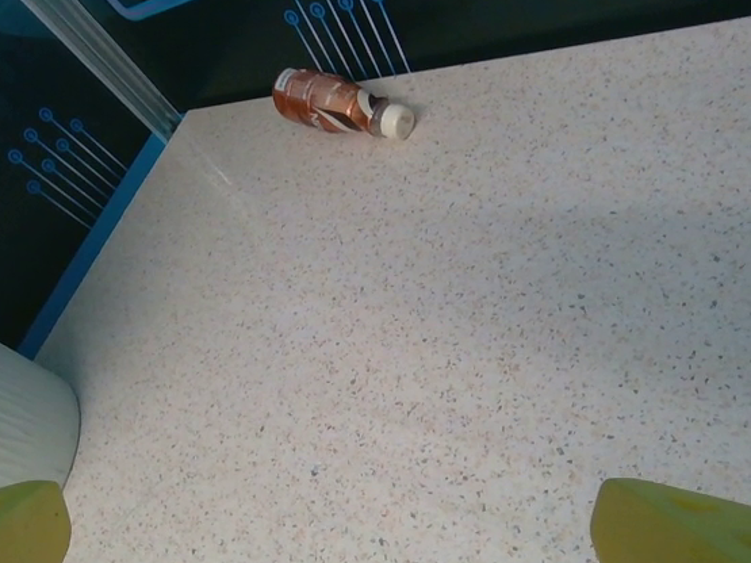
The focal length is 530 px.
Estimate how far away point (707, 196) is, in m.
0.34
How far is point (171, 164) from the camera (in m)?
0.74
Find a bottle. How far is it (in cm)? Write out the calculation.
Location: (320, 100)
Opposite edges: (336, 132), (350, 83)
Size in pixels = sqrt((350 - 336)**2 + (132 - 83)**2) = 51 px
Physical size ~ 4.9 cm
Distance = focal length * physical size / size in pixels = 530 * 4.9 / 51 = 50.9 cm
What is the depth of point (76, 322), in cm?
65.2
